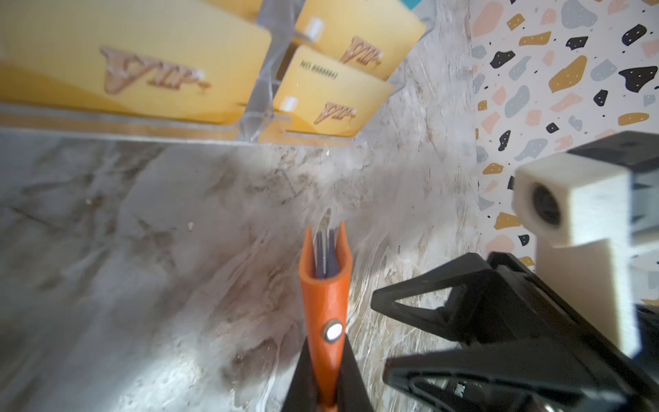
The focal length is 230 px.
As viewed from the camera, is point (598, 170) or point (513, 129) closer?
point (598, 170)

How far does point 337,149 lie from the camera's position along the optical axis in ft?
0.625

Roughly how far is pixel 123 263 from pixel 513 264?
0.735 feet

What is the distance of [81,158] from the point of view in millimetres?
88

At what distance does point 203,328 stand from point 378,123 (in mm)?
217

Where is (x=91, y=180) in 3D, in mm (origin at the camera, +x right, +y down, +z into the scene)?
(-91, -13, 90)

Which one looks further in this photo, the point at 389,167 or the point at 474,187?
the point at 474,187

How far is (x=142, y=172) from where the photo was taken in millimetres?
101

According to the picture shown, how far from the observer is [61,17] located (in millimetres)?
61

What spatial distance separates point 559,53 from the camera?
0.472m

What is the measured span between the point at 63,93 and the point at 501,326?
228 mm

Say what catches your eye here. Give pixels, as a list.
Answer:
- clear rack (257, 114)

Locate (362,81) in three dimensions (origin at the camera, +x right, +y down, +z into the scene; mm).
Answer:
(22, -75, 137)

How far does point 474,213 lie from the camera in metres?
0.503

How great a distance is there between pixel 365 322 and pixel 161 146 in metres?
0.200

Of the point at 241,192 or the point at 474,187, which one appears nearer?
the point at 241,192

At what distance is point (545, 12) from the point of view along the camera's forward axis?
1.560ft

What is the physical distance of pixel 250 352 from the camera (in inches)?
5.33
